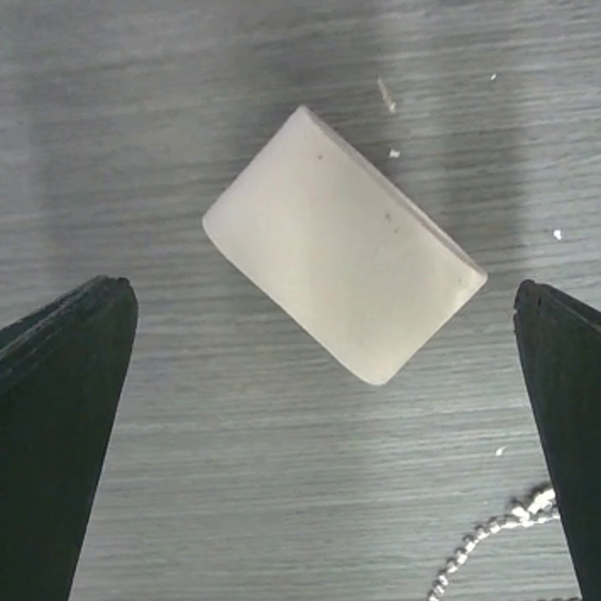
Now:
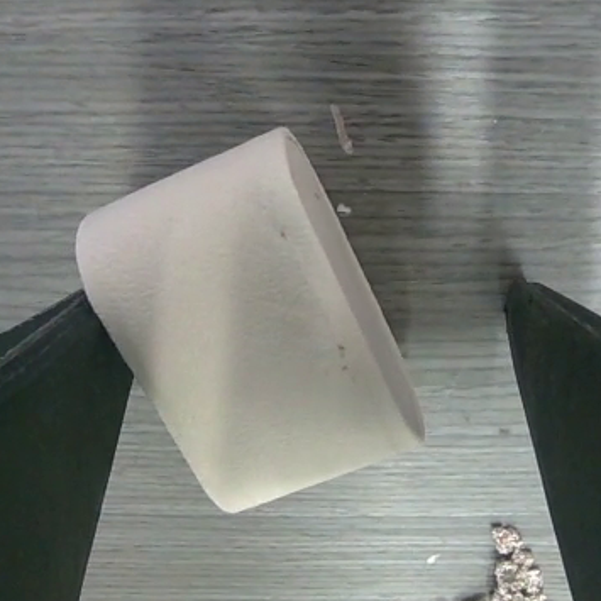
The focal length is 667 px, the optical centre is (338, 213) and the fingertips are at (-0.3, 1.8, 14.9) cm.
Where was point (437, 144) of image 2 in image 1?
[453, 98]
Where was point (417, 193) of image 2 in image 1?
[445, 136]
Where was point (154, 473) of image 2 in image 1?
[270, 388]
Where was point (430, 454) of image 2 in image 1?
[485, 351]
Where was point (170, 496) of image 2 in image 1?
[283, 409]
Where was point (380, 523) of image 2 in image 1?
[452, 420]
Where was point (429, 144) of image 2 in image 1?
[447, 99]
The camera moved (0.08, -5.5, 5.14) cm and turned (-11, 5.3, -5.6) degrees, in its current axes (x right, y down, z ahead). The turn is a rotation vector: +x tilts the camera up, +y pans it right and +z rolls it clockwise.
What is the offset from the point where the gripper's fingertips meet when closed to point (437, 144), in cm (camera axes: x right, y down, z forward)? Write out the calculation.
Same point in image 1: (453, 98)
Lens distortion: small
Corrected for the turn = (453, 98) rotated by (11, -5.3, 5.6) degrees = (412, -28)
Disparity in y = -28 - 144 = -172 px
Pixels from centre = -28 - 213 = -241 px
Depth = (focal length × move down - pixels from centre × move ahead) / disparity = (667 × (-5.5) - (-241) × 5.14) / (-172) = (-3668.5 - (-1238.74)) / (-172) = -2429.76 / (-172) = 14.1 cm
Right of the camera = (x - centre x) × depth / focal length = (437 - 338) × 14.1 / 667 = 2.1 cm
Down from the camera = (y - centre y) × depth / focal length = (144 - 213) × 14.1 / 667 = -1.5 cm
Offset = (right, down, depth) - fingertips = (2.1, -1.5, 14.1) - (-0.3, 1.8, 14.9) = (2.4, -3.3, -0.8) cm
Would the fingertips close on that exact spot? no
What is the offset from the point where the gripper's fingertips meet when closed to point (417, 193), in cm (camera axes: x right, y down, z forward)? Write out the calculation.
Same point in image 1: (445, 136)
Lens distortion: small
Corrected for the turn = (445, 136) rotated by (11, -5.3, 5.6) degrees = (399, 12)
Disparity in y = 12 - 193 = -181 px
Pixels from centre = 12 - 213 = -201 px
Depth = (focal length × move down - pixels from centre × move ahead) / disparity = (667 × (-5.5) - (-201) × 5.14) / (-181) = (-3668.5 - (-1033.14)) / (-181) = -2635.36 / (-181) = 14.6 cm
Right of the camera = (x - centre x) × depth / focal length = (417 - 338) × 14.6 / 667 = 1.7 cm
Down from the camera = (y - centre y) × depth / focal length = (193 - 213) × 14.6 / 667 = -0.4 cm
Offset = (right, down, depth) - fingertips = (1.7, -0.4, 14.6) - (-0.3, 1.8, 14.9) = (2.0, -2.2, -0.3) cm
Would the fingertips close on that exact spot? no
